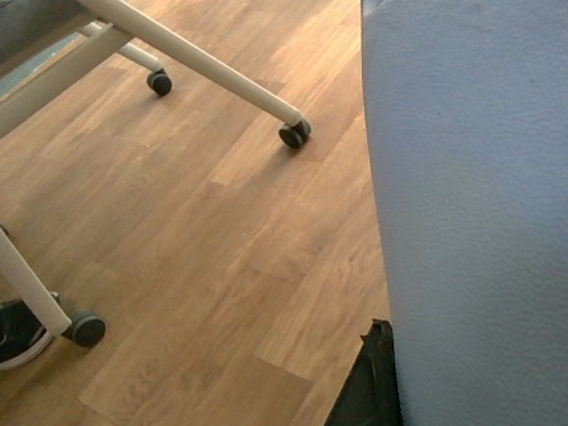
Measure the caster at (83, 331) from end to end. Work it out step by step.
Actual span ~ 5.0 cm
Edge pixels: (77, 343), (94, 313)
Span in the image = sqrt((94 - 77)**2 + (343 - 313)**2) = 34 px
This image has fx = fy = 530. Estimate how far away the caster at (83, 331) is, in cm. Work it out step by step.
Depth = focal length * actual span / span in the image = 530 * 5.0 / 34 = 77.9 cm
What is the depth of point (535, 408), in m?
0.07
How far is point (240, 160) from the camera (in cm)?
102.4
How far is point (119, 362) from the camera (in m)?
0.78
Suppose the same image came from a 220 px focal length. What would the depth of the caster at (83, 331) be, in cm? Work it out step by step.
Depth = focal length * actual span / span in the image = 220 * 5.0 / 34 = 32.4 cm
